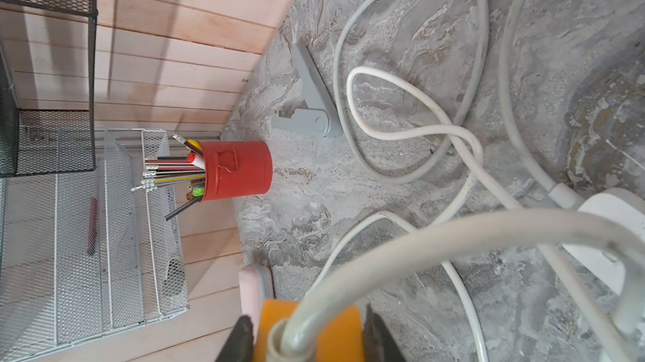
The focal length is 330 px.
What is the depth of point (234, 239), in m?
0.754
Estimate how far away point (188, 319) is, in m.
0.642
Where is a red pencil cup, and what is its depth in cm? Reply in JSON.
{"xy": [238, 162], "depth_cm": 52.6}
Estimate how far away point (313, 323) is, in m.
0.071
